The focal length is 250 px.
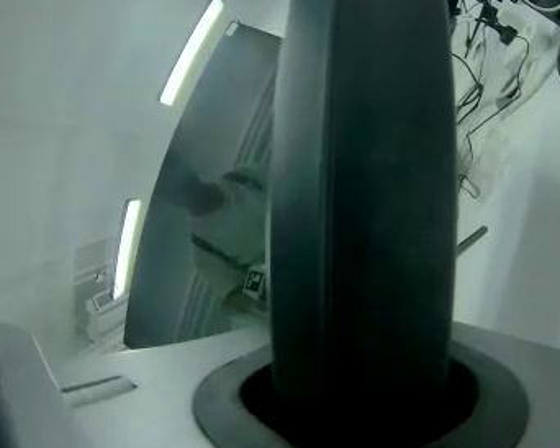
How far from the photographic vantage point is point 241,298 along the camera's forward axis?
1.302 ft

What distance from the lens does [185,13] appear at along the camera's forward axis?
2.398 meters

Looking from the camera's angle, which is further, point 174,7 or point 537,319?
point 174,7

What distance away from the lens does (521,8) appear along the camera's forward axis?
0.520ft

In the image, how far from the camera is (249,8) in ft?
8.564

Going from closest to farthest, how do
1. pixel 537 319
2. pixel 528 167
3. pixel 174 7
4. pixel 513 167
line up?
pixel 537 319 → pixel 528 167 → pixel 513 167 → pixel 174 7

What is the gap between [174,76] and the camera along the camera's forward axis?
2.265 m

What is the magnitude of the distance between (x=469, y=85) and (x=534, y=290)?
534 mm

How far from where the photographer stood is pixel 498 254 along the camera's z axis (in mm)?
201

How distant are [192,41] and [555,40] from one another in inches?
112.36

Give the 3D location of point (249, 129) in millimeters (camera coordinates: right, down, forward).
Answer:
(-49, -134, 355)

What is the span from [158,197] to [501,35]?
62.7 cm

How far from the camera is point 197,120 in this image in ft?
1.226

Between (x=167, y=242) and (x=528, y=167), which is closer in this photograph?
(x=528, y=167)

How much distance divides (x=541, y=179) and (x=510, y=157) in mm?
81

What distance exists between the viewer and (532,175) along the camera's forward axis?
0.548 ft

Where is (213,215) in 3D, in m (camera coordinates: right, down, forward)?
(-0.099, -0.012, 0.386)

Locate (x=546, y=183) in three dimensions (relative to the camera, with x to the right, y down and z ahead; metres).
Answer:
(0.250, -0.030, 0.145)

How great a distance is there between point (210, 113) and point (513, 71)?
489mm

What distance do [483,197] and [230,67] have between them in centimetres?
42.6

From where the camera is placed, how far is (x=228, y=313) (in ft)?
1.336

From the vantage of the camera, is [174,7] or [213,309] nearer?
[213,309]

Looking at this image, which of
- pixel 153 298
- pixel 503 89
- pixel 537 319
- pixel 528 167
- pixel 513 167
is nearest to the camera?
pixel 537 319
